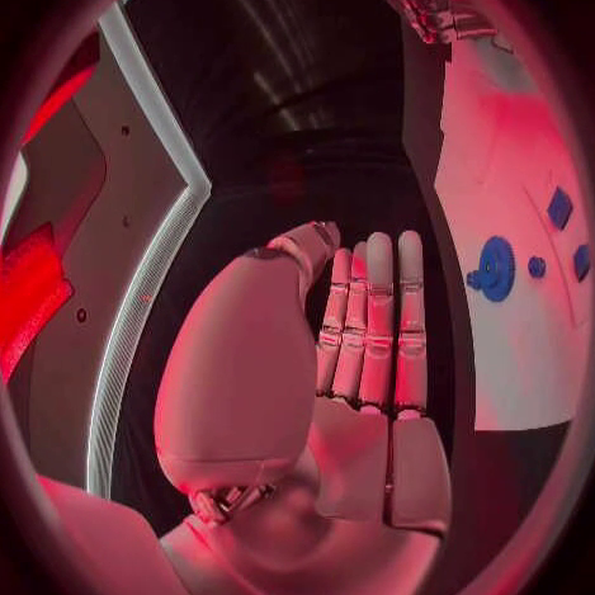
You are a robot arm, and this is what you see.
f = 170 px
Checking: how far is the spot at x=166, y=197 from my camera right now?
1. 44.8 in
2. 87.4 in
1
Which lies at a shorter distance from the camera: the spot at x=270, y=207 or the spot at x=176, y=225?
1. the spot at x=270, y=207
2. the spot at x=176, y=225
1
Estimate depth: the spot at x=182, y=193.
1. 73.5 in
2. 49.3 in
2
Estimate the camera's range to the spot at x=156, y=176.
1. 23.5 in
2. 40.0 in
2
